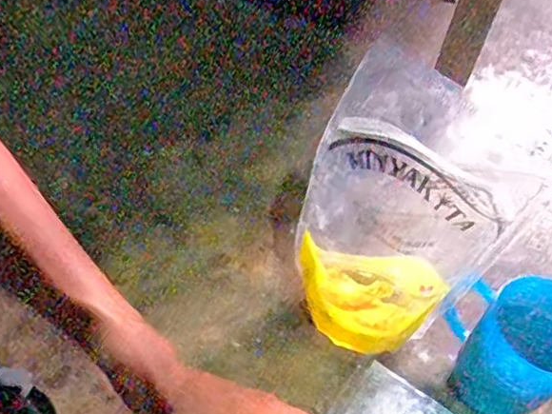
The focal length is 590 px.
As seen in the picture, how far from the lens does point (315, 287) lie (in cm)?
48.6

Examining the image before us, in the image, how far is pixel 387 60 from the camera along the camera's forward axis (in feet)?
1.27

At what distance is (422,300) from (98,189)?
31.2cm

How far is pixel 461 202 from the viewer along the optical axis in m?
0.36

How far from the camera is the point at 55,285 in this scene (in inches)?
15.48

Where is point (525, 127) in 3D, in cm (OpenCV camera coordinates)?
(29.1, -9.3, 68.1)

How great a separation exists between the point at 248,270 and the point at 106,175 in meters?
0.16

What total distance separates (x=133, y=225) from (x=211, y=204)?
7.6 centimetres

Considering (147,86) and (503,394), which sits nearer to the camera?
(503,394)

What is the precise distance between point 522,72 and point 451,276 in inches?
17.65

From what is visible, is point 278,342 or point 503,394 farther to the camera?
point 278,342

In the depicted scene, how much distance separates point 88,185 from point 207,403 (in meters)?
0.26

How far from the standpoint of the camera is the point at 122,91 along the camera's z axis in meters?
0.52

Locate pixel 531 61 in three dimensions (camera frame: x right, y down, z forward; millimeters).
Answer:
(328, -187, 755)

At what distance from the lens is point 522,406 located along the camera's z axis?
0.45 meters

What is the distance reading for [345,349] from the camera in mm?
501

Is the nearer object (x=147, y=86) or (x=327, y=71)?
(x=327, y=71)

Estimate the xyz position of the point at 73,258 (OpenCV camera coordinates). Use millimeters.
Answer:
(-138, 35, 408)

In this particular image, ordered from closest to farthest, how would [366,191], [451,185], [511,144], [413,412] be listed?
[451,185]
[366,191]
[413,412]
[511,144]

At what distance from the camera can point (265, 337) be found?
0.53 metres

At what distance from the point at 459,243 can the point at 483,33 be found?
0.38 m

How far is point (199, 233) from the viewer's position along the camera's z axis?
22.11 inches

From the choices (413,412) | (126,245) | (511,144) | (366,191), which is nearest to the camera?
(366,191)
